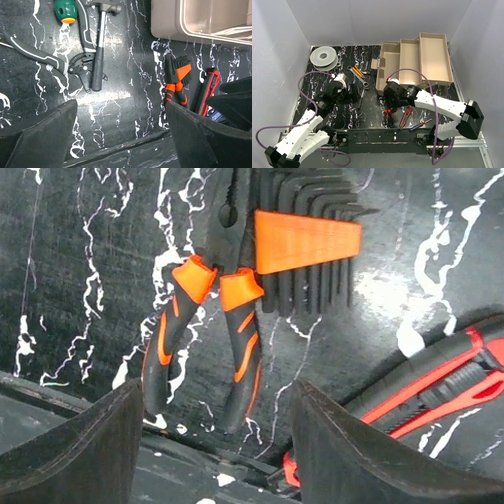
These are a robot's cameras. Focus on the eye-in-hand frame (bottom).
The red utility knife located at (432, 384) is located 138 mm from the end effector's fingertips.
